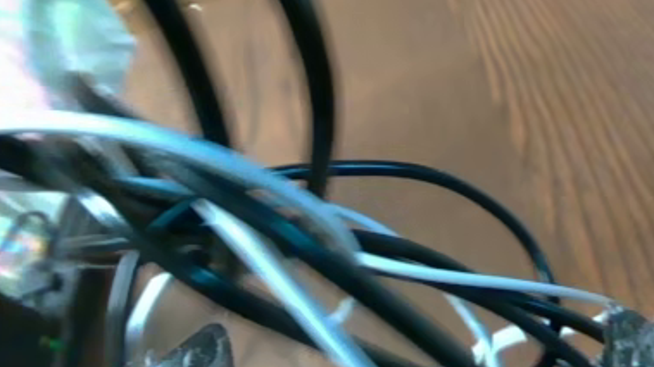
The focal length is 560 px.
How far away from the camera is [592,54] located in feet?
1.443

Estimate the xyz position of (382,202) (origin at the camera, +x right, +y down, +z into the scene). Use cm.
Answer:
(4.5, 1.5, 44.4)

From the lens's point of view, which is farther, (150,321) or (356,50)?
(356,50)

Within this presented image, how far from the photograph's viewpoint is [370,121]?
51.3 centimetres

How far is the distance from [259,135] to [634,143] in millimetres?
351

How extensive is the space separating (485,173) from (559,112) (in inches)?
3.07

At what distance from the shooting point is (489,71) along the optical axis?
48.4 centimetres

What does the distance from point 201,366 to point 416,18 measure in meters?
0.556

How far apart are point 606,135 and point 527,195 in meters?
0.075

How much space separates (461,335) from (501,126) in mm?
173

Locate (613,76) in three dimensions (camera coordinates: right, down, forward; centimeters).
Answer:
(22.7, -8.5, 41.5)

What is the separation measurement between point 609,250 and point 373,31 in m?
0.370

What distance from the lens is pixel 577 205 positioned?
14.14 inches

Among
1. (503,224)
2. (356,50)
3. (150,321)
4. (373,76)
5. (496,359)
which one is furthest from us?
(356,50)

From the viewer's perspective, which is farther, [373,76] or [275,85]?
[275,85]

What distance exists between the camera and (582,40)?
0.456m

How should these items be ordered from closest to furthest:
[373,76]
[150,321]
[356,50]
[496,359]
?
[496,359] < [150,321] < [373,76] < [356,50]

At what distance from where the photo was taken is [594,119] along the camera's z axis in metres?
0.397

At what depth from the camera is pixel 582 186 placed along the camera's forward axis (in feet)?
1.203

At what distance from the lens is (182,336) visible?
1.478 ft

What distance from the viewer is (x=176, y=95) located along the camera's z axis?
2.326 ft

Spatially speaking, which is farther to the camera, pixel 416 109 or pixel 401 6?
pixel 401 6

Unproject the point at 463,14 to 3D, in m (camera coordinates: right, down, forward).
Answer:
(0.140, -0.173, 0.557)
